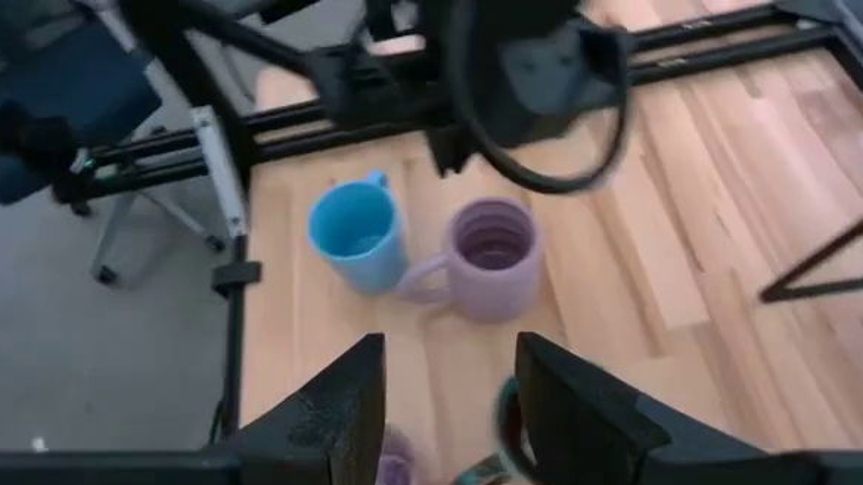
**you're the gripper. is the blue mug at column 353, row 214 less than 8 inches from your fingertips? Return a boolean.**
False

**Quick one: lateral offset from the jaws to the cup at column 494, row 286 in inches?**
right: 2.4

**How far should the end effector advance along its axis to be level with the cup at column 494, row 286 in inches? Number only.**
11.1

